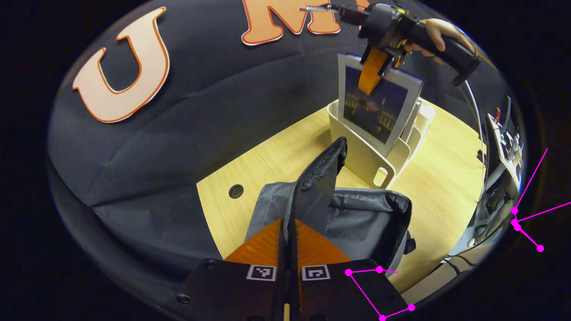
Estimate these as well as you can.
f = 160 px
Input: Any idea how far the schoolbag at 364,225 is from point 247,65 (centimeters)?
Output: 55.1
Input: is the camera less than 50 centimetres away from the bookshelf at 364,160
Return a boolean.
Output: True
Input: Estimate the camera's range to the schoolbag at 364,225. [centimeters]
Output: 33.6
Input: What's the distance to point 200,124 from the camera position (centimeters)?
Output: 38.7
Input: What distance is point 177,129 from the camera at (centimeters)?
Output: 34.8
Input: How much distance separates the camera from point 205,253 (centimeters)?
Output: 44.0
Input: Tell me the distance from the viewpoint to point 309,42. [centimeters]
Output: 36.5
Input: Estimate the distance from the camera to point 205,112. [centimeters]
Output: 36.9
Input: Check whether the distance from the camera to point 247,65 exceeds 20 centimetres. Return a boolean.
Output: True
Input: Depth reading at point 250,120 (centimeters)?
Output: 48.9
